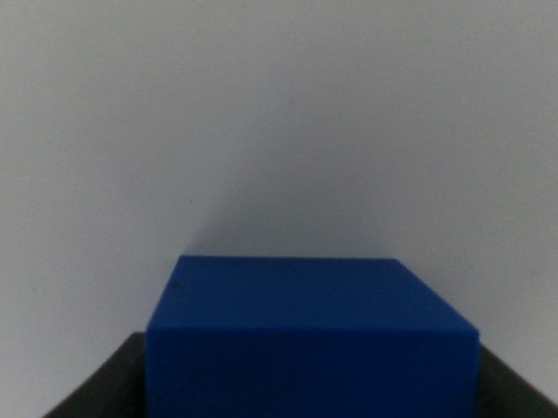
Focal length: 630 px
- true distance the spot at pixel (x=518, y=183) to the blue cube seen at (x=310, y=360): 8.3 centimeters.
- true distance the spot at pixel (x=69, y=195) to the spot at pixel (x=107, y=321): 3.2 centimeters.
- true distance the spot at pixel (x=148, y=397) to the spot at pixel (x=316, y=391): 2.7 centimeters.
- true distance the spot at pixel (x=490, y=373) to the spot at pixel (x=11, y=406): 11.7 centimeters.
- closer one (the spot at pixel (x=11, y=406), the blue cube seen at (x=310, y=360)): The blue cube seen at (x=310, y=360).
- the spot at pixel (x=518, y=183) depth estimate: 15.4 centimeters.
